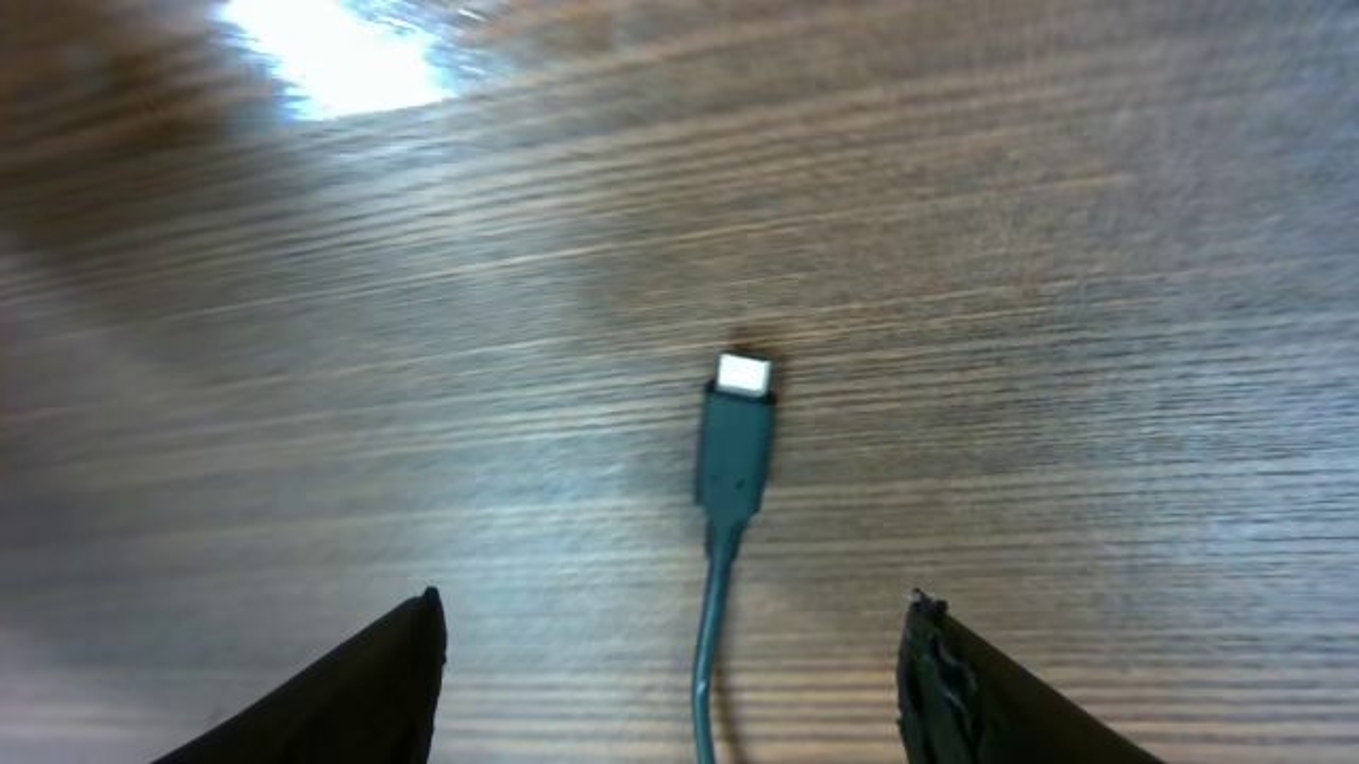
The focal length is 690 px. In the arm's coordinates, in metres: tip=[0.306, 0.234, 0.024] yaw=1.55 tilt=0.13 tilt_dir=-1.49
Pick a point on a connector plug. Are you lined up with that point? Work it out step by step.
Connector plug: at (737, 433)
Where the gripper would land: (696, 497)
Gap right in the picture ≈ 0.008 m
Gap up in the picture ≈ 0.014 m
Picture right, in the arm's axes = (cos(yaw), sin(yaw)) = (cos(1.55), sin(1.55)) = (0.021, 1.000)
Picture up, in the arm's axes = (-sin(yaw), cos(yaw)) = (-1.000, 0.021)
Move = gap right × picture right + gap up × picture up = 0.008 × (0.021, 1.000) + 0.014 × (-1.000, 0.021) = (-0.014, 0.008) m
New position = tip + move = (0.306, 0.234) + (-0.014, 0.008) = (0.292, 0.242) m
Distance to move = √((-0.014)² + 0.008²) = 0.016 m
Lined up (within 0.02 m)? 0.016 < 0.02, so yes
